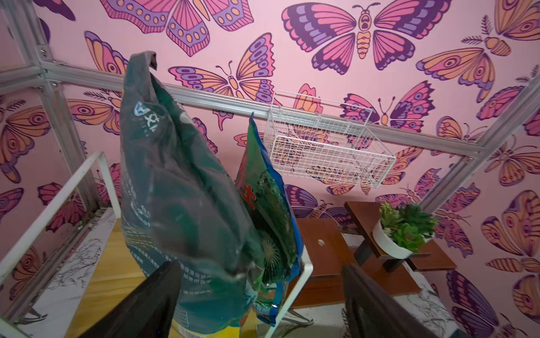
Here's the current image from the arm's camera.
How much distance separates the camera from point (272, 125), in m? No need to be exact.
0.50 m.

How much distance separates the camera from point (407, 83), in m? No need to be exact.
0.49 m.

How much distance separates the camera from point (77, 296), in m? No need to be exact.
0.43 m.

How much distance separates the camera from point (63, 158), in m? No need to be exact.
0.51 m.

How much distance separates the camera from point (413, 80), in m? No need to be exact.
0.49 m.

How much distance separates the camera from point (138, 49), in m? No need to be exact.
0.41 m.

